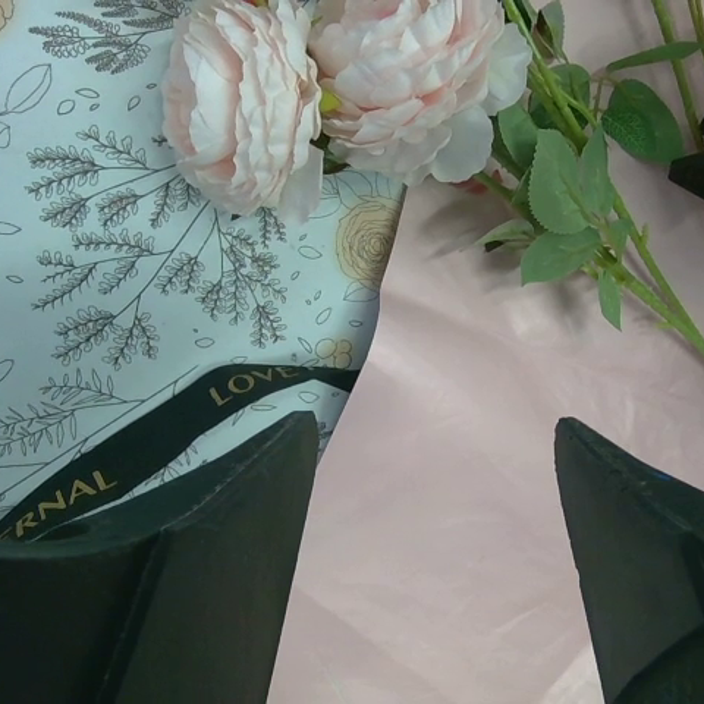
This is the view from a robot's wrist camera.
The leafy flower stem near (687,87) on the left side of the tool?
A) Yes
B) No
B)
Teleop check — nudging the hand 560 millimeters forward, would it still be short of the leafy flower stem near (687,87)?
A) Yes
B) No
B)
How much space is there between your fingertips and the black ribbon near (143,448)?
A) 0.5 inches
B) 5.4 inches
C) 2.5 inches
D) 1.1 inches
B)
